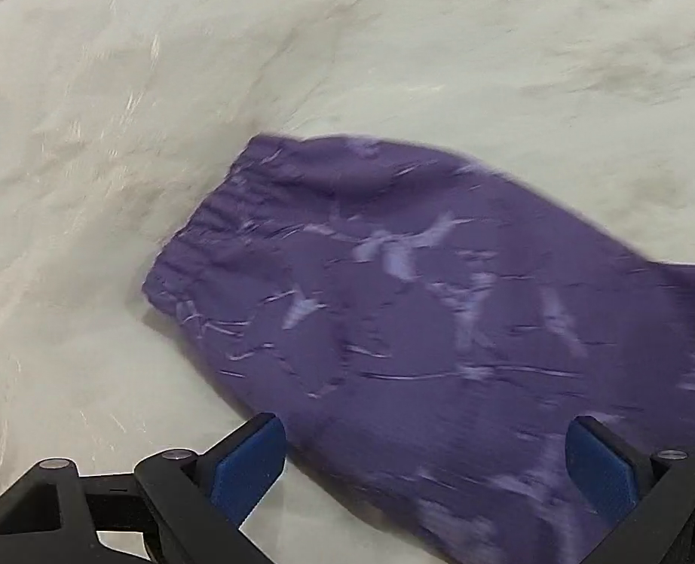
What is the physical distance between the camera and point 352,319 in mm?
175

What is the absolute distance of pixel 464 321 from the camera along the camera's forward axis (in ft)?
0.58

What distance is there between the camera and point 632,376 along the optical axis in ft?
0.57

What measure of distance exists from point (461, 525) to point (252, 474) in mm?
66

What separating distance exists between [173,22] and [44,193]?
0.362 ft

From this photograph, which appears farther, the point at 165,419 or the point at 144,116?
the point at 144,116

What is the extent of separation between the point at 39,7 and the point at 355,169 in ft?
0.64

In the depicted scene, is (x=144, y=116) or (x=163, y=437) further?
(x=144, y=116)

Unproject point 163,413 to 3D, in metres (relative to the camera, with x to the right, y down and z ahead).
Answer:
(-0.056, 0.038, 0.160)

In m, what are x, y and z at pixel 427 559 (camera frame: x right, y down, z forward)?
(0.021, 0.080, 0.149)

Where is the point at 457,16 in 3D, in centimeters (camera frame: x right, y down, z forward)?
(5.6, -14.7, 28.4)

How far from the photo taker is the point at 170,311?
176 mm

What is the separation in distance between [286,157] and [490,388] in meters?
0.11

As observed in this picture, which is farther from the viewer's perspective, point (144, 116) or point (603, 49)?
point (603, 49)

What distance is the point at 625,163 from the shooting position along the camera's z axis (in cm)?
23.8

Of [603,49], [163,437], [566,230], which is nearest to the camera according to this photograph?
[163,437]

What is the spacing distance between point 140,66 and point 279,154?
3.33 inches

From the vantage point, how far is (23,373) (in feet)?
0.51

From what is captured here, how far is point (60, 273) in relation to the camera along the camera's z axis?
17.5 cm

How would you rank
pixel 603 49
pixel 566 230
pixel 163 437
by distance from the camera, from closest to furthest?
pixel 163 437 < pixel 566 230 < pixel 603 49

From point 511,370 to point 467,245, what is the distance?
0.152ft

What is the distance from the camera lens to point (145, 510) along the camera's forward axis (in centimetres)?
9.2

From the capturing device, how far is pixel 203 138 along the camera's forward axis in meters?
0.21
